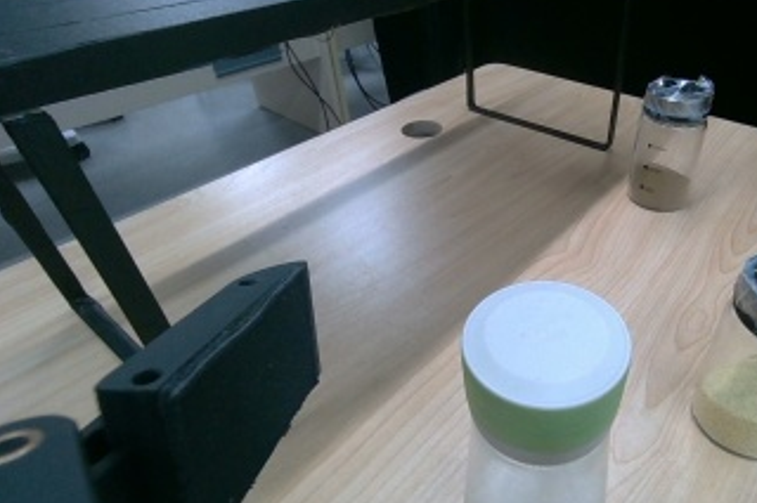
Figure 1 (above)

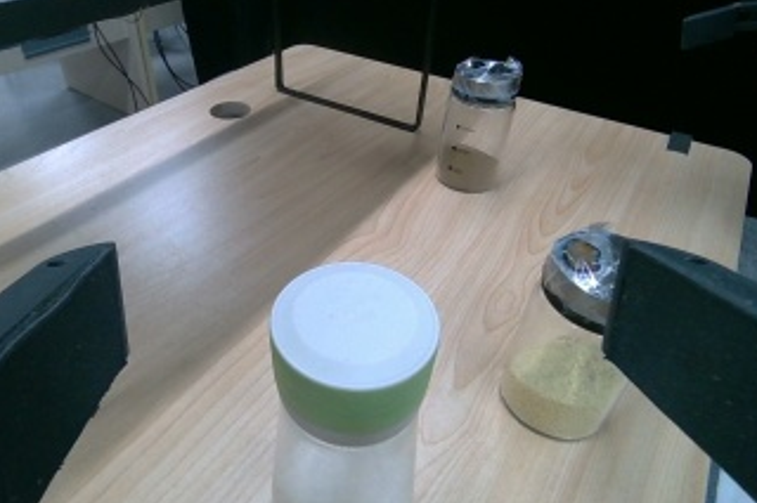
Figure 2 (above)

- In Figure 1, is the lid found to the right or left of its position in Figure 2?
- right
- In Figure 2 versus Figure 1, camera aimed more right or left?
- right
